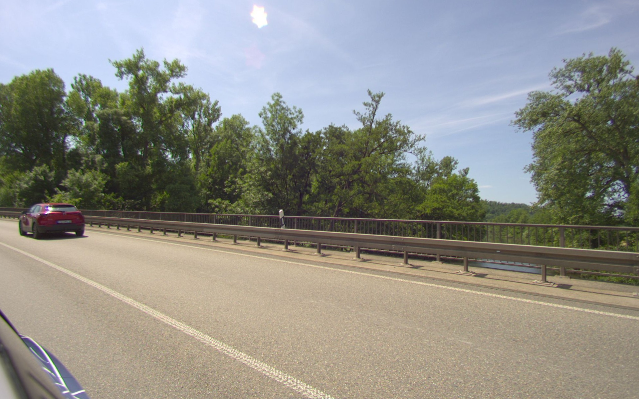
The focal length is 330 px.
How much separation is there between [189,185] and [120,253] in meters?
49.4

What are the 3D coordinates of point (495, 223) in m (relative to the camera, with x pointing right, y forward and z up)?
(3.91, 7.19, -0.53)

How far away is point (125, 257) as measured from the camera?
9.61 meters

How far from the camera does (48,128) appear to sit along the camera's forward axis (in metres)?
58.9

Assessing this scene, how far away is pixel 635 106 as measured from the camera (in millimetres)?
39556

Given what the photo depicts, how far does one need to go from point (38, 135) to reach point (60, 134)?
3.23 m

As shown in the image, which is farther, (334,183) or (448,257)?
(334,183)

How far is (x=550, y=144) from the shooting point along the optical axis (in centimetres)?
4896

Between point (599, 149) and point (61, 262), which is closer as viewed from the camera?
point (61, 262)

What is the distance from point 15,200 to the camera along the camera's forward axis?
160 feet

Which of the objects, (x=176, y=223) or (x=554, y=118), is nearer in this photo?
(x=176, y=223)

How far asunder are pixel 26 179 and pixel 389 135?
5696 cm

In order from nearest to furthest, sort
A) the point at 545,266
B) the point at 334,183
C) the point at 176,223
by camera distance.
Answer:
the point at 545,266, the point at 176,223, the point at 334,183

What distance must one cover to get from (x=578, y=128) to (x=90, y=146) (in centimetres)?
8724

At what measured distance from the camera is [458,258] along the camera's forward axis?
25.3ft

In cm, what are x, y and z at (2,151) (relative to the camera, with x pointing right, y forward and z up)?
(-5295, 5637, 783)

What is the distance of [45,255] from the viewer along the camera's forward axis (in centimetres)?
1012

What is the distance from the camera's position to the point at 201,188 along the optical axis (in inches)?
2719

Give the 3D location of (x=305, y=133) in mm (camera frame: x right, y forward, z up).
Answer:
(-1016, 35867, 6810)

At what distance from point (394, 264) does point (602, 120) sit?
107 feet

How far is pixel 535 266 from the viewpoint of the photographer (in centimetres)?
674

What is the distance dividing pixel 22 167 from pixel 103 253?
7224cm

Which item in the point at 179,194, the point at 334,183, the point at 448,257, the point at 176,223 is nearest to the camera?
the point at 448,257
